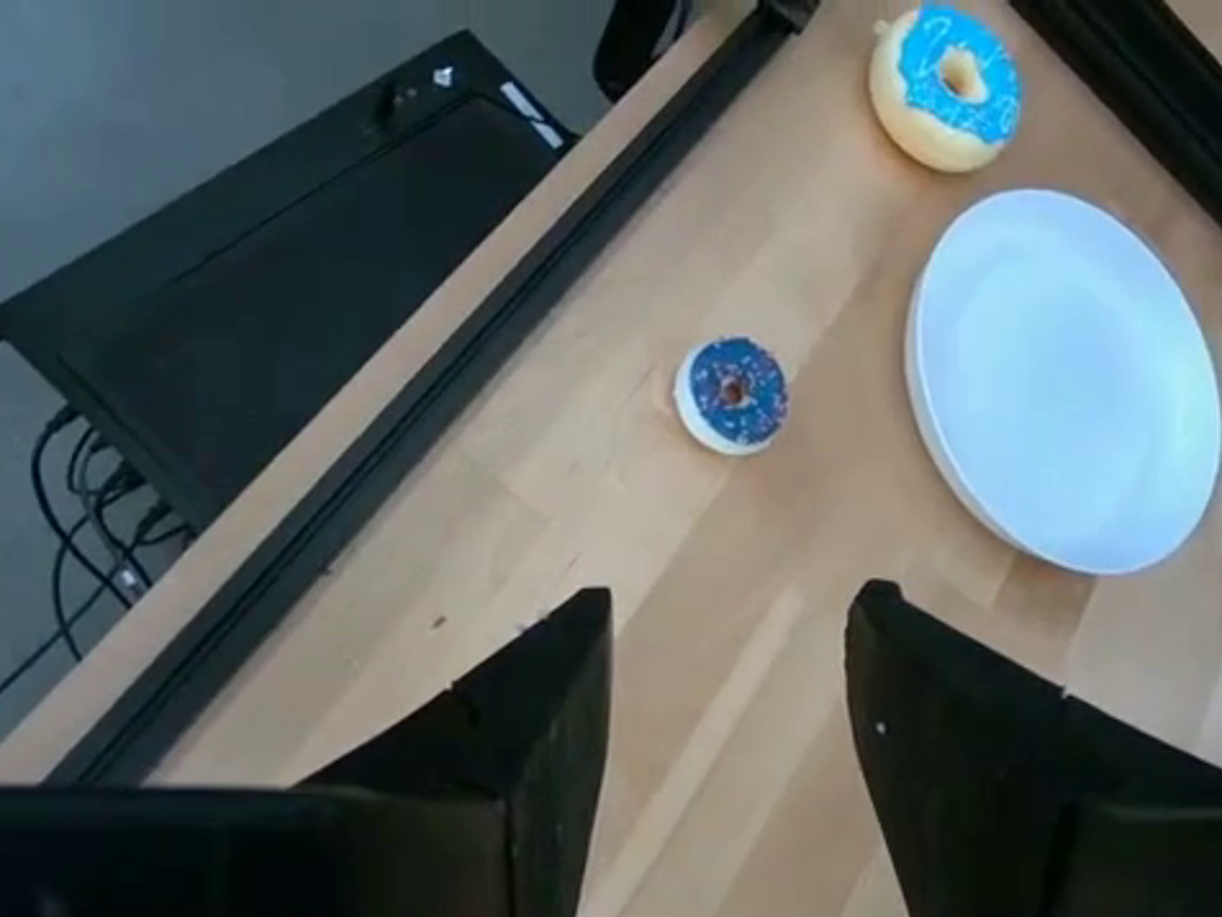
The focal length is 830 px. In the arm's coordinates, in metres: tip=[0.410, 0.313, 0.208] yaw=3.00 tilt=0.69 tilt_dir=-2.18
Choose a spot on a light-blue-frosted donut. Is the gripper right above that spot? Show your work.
Light-blue-frosted donut: pixel (951, 75)
Going straight down, the gripper lands at: (482, 663)
Error right in the image ≈ 0.216 m
Error up in the image ≈ 0.288 m
Image right, in the arm's axes = (cos(yaw), sin(yaw)) = (cos(3.00), sin(3.00)) = (-0.990, 0.141)
Image up, in the arm's axes = (-sin(yaw), cos(yaw)) = (-0.141, -0.990)
Move = error right × image right + error up × image up = 0.216 × (-0.990, 0.141) + 0.288 × (-0.141, -0.990) = (-0.254, -0.255) m
New position = tip + move = (0.410, 0.313) + (-0.254, -0.255) = (0.156, 0.058) m
Distance to move = √((-0.254)² + (-0.255)²) = 0.360 m
Lined up (within 0.02 m)? 0.360 ≥ 0.02, so no
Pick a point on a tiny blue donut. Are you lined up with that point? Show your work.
Tiny blue donut: pixel (730, 394)
Going straight down, the gripper lands at: (482, 663)
Error right in the image ≈ 0.095 m
Error up in the image ≈ 0.108 m
Image right, in the arm's axes = (cos(yaw), sin(yaw)) = (cos(3.00), sin(3.00)) = (-0.990, 0.141)
Image up, in the arm's axes = (-sin(yaw), cos(yaw)) = (-0.141, -0.990)
Move = error right × image right + error up × image up = 0.095 × (-0.990, 0.141) + 0.108 × (-0.141, -0.990) = (-0.109, -0.094) m
New position = tip + move = (0.410, 0.313) + (-0.109, -0.094) = (0.301, 0.219) m
Distance to move = √((-0.109)² + (-0.094)²) = 0.144 m
Lined up (within 0.02 m)? 0.144 ≥ 0.02, so no
